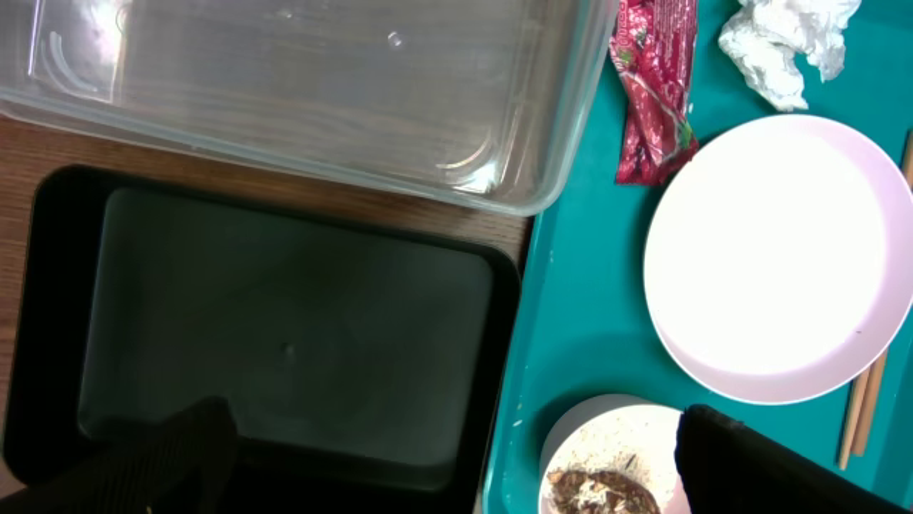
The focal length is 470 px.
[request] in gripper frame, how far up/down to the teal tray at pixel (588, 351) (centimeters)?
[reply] 12.3 cm down
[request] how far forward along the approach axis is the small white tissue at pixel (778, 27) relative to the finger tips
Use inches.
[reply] 9.1 in
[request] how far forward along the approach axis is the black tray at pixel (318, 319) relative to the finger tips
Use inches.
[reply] 7.3 in
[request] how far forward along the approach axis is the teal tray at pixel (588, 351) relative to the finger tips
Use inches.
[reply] 7.2 in
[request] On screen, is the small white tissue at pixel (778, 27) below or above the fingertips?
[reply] above
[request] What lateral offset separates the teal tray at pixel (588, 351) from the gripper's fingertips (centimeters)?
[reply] 8.9 cm right
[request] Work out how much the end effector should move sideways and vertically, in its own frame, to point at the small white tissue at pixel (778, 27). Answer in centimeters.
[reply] 18.9 cm right, then 7.5 cm up
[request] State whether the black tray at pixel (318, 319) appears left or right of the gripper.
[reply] left
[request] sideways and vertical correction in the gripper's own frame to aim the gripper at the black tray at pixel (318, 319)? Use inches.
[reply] 3.6 in left, then 3.8 in down
